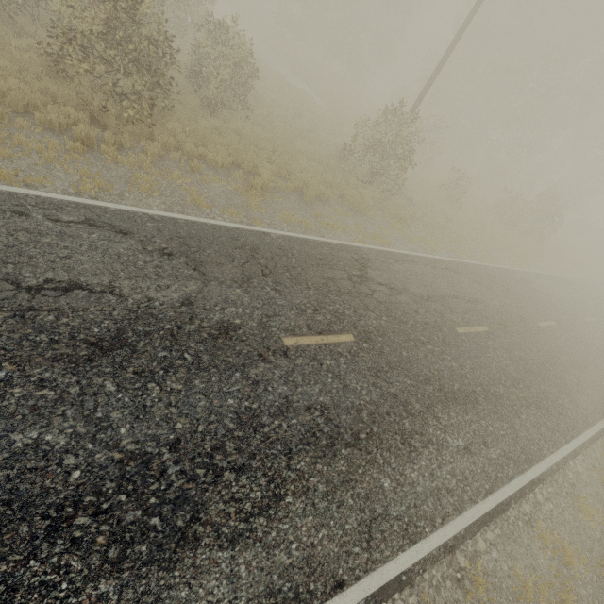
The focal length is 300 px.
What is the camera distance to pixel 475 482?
5.67 meters

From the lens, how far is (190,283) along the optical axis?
569cm

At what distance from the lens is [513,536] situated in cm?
547

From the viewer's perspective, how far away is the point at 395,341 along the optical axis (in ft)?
23.9

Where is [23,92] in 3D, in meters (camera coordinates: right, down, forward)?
(-7.05, -5.31, 7.64)

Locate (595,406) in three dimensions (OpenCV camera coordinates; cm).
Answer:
(951, 339, 980)

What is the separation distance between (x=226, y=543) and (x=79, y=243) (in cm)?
514

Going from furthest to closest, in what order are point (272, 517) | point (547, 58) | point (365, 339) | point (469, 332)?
point (547, 58) → point (469, 332) → point (365, 339) → point (272, 517)

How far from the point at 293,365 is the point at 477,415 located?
180 inches

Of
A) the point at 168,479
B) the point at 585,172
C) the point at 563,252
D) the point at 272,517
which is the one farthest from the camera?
the point at 585,172

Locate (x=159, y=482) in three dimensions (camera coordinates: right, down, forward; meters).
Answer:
(-1.67, 2.13, 3.56)

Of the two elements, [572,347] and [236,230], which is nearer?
[236,230]

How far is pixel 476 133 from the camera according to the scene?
28.1m

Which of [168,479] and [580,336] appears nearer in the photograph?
[168,479]

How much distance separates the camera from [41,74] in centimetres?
842

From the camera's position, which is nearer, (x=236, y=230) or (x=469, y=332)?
(x=236, y=230)

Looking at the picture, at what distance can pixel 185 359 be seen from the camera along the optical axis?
465 centimetres

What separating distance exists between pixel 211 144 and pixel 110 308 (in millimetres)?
7714

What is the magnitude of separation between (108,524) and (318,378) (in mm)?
3450

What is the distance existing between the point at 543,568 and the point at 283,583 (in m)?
5.03

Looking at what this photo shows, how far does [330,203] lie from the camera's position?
11664 millimetres

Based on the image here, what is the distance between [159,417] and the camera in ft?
13.1

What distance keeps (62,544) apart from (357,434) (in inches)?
156
